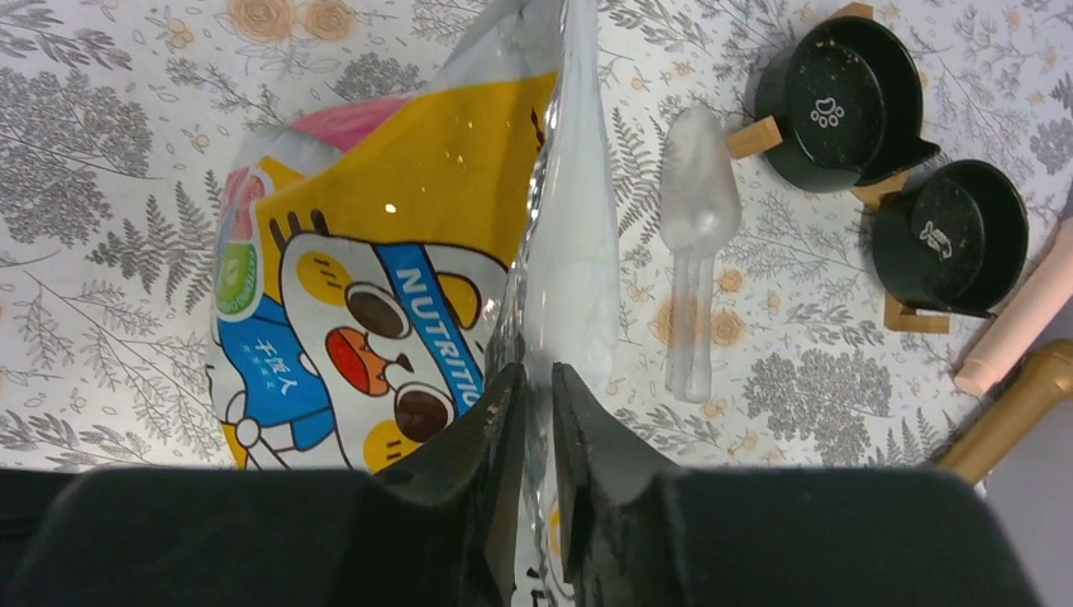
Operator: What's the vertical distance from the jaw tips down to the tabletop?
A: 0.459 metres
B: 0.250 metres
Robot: B
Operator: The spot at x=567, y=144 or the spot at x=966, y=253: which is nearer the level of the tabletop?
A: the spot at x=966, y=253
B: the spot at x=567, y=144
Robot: A
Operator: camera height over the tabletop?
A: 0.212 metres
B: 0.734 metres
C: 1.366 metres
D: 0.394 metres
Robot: D
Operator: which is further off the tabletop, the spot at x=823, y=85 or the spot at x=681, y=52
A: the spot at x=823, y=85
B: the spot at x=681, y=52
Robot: A
